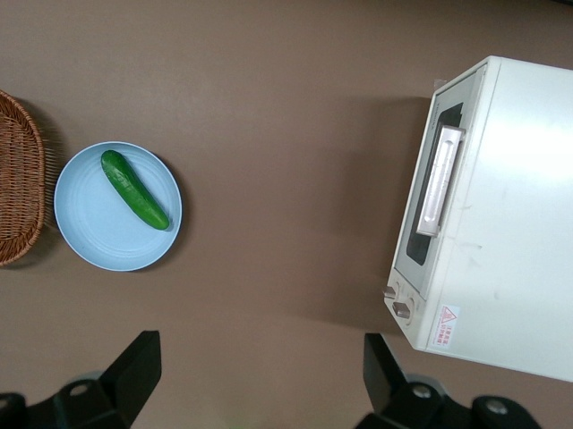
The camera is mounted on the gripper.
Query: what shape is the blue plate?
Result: round
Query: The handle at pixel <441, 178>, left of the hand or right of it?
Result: right
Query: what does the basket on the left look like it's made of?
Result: It looks like woven brown wicker, or something made to look like it.
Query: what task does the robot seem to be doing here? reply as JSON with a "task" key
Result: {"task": "probably picking up or moving the cucumber on the plate"}
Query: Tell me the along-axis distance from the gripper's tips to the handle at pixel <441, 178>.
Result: 10.7 inches
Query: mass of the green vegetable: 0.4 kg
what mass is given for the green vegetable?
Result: 0.4 kg
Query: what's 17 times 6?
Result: 102
